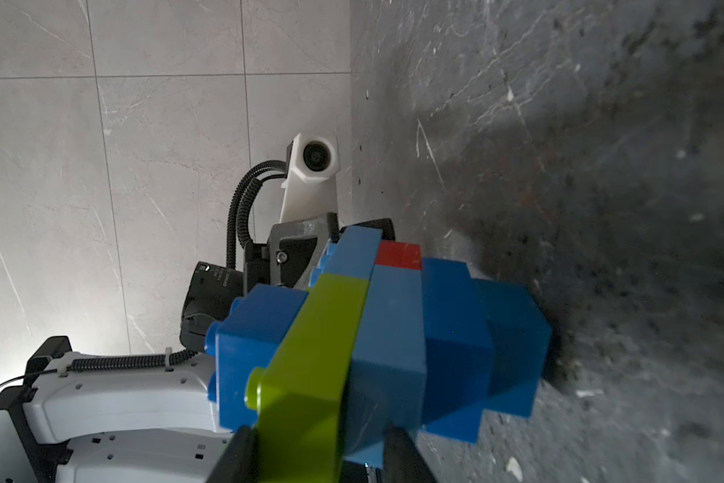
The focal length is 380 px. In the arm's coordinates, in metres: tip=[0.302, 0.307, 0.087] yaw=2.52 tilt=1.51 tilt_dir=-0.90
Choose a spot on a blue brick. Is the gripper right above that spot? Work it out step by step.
Blue brick: pixel (386, 388)
Where the gripper would land: (630, 432)
Offset right in the picture ≈ 0.006 m, after correcting for the viewing angle (in raw pixels, the point is left of the landing spot)
Offset up in the picture ≈ 0.016 m
Picture right, in the arm's axes = (cos(yaw), sin(yaw)) = (cos(2.52), sin(2.52)) = (-0.813, 0.582)
Picture up, in the arm's axes = (-sin(yaw), cos(yaw)) = (-0.582, -0.813)
Move = offset right · picture right + offset up · picture up = 0.006 · (-0.813, 0.582) + 0.016 · (-0.582, -0.813) = (-0.014, -0.010) m
Goal = tip + move = (0.302, 0.307) + (-0.014, -0.010) = (0.288, 0.297) m
Distance to move = √((-0.014)² + (-0.010)²) = 0.017 m
Lined up (within 0.02 m)? 0.017 < 0.02, so yes
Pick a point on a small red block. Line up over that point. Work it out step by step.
Small red block: pixel (397, 254)
Where the gripper would land: (630, 432)
Offset right in the picture ≈ -0.060 m
Offset up in the picture ≈ 0.029 m
Picture right, in the arm's axes = (cos(yaw), sin(yaw)) = (cos(2.52), sin(2.52)) = (-0.813, 0.582)
Picture up, in the arm's axes = (-sin(yaw), cos(yaw)) = (-0.582, -0.813)
Move = offset right · picture right + offset up · picture up = -0.060 · (-0.813, 0.582) + 0.029 · (-0.582, -0.813) = (0.032, -0.058) m
Goal = tip + move = (0.302, 0.307) + (0.032, -0.058) = (0.334, 0.249) m
Distance to move = √(0.032² + (-0.058)²) = 0.066 m
Already lined up (within 0.02 m)? 0.066 ≥ 0.02, so no
